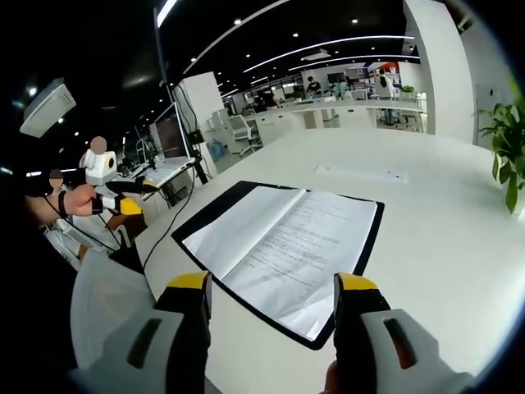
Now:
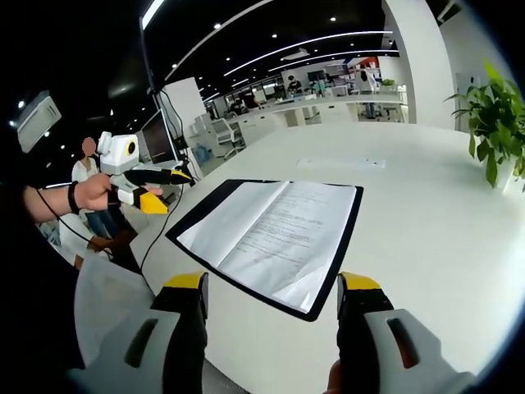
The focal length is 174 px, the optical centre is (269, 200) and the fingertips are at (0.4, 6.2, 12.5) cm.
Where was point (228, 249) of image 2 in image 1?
[235, 261]
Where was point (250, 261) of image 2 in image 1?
[258, 278]
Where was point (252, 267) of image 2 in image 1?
[259, 284]
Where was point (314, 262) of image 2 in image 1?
[327, 288]
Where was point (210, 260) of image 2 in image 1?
[215, 271]
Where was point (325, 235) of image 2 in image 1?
[341, 256]
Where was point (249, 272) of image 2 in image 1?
[256, 291]
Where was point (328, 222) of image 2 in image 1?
[345, 242]
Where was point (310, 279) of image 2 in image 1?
[321, 306]
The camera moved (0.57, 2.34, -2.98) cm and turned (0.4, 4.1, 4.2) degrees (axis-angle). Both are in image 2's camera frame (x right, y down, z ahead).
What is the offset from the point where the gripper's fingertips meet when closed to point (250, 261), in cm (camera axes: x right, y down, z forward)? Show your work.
In image 1: (258, 278)
Lens distortion: too large to triangulate
Estimated depth ~ 28.7 cm
Right of the camera ~ -3.2 cm
Down from the camera ~ 10.5 cm
From the fingertips = (right, down, depth) - fingertips = (-3.2, 10.5, 28.7) - (0.4, 6.2, 12.5) = (-3.6, 4.3, 16.2) cm
Between the fingers? no
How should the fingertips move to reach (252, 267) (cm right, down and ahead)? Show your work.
In image 1: (259, 284)
Lens distortion: too large to triangulate
Estimated depth ~ 27.6 cm
Right of the camera ~ -2.9 cm
Down from the camera ~ 11.2 cm
From the fingertips = (right, down, depth) - fingertips = (-2.9, 11.2, 27.6) - (0.4, 6.2, 12.5) = (-3.3, 5.0, 15.1) cm
Between the fingers? no
